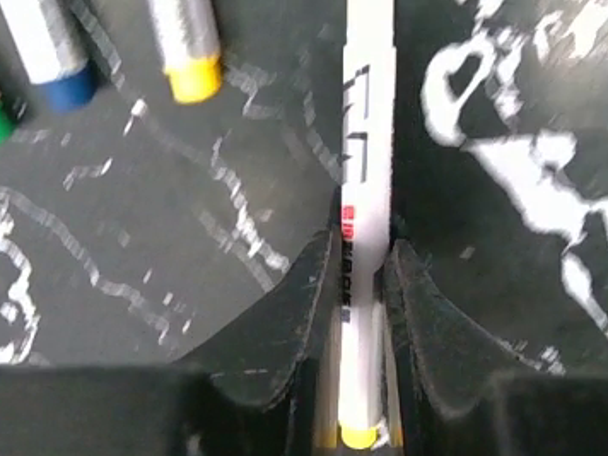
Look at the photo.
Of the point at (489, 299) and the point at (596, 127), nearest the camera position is the point at (596, 127).
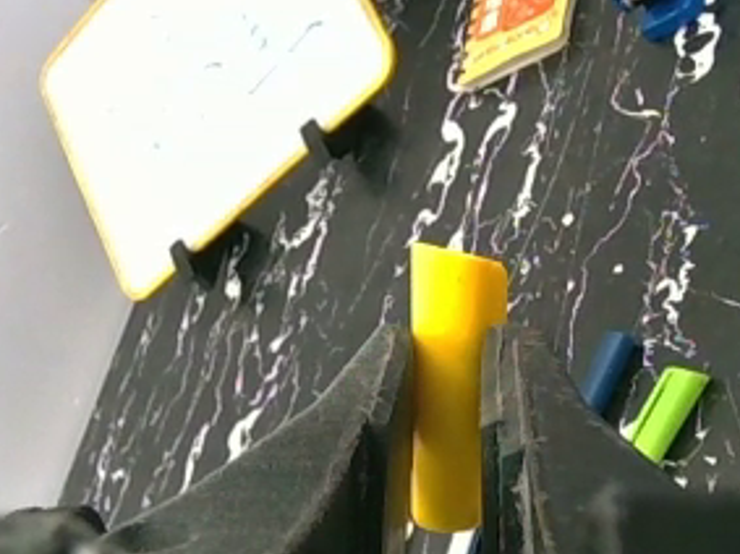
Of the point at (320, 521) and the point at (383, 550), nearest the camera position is the point at (320, 521).
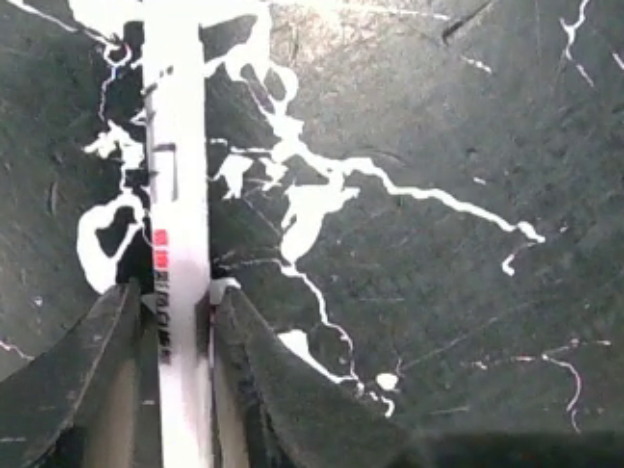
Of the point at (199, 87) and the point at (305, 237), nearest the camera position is the point at (199, 87).
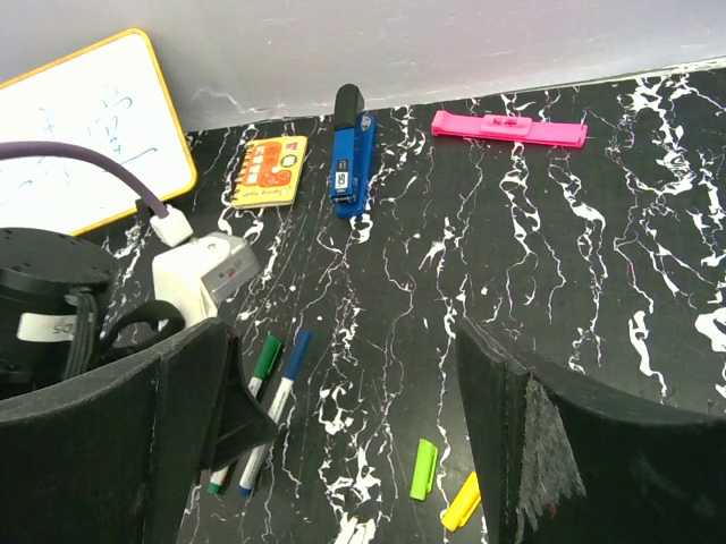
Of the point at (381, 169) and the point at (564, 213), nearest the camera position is the point at (564, 213).
